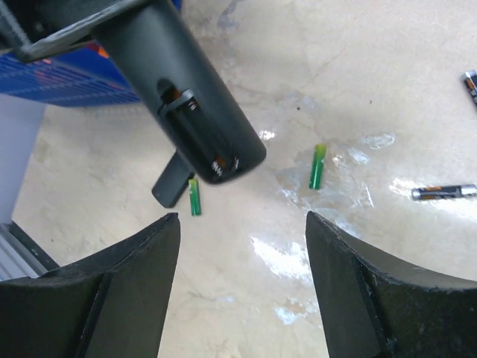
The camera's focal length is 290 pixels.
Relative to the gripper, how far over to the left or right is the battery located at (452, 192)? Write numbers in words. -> Sixteen centimetres to the right
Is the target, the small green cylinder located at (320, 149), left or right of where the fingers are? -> Right
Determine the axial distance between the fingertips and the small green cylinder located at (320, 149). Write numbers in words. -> Twelve centimetres
